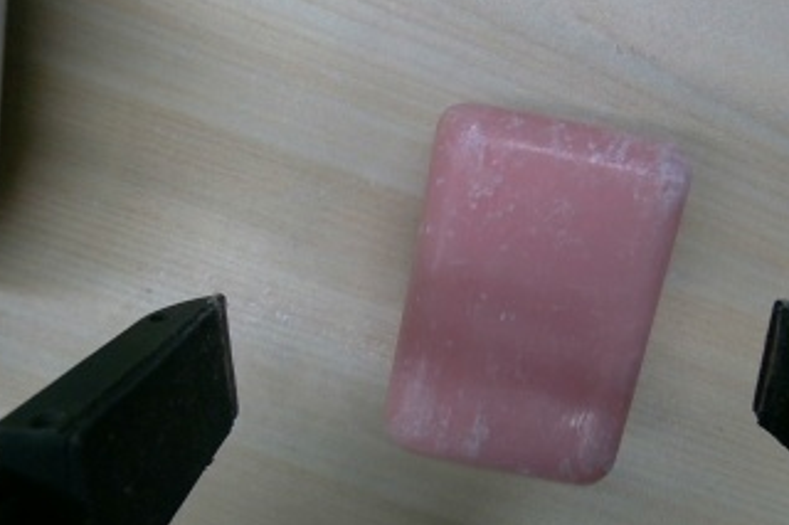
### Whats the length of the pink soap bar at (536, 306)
It's 7.5 centimetres long.

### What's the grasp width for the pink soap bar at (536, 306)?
That'd be about 5.1 centimetres.

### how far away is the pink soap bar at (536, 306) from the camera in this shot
I'd estimate 10.9 centimetres.

